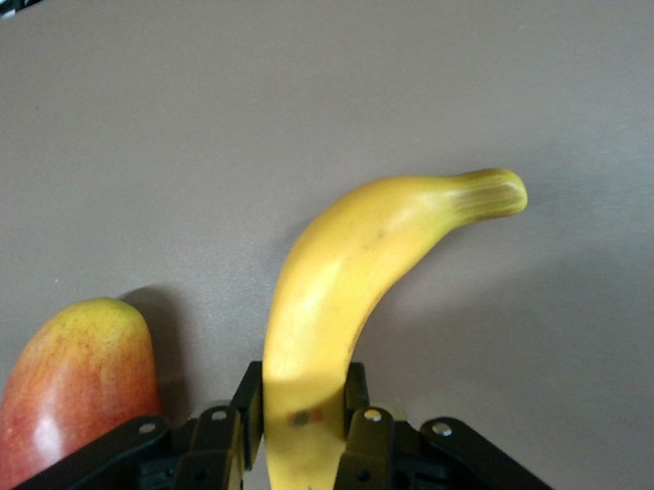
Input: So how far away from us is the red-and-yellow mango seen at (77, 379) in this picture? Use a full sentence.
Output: The range from the camera to the red-and-yellow mango seen at (77, 379) is 15.8 centimetres.
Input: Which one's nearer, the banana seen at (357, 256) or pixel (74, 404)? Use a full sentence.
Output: Between the banana seen at (357, 256) and pixel (74, 404), the one that comes first in depth is the banana seen at (357, 256).
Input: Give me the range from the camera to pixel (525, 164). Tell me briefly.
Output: Pixel (525, 164) has a depth from the camera of 18.3 centimetres.
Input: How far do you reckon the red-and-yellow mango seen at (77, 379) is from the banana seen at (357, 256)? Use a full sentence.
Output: Measured in 3D, the distance from the red-and-yellow mango seen at (77, 379) to the banana seen at (357, 256) is 12.4 centimetres.
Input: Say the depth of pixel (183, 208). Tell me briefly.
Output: The z-distance from the camera to pixel (183, 208) is 20.3 centimetres.
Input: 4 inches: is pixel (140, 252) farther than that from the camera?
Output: Yes.
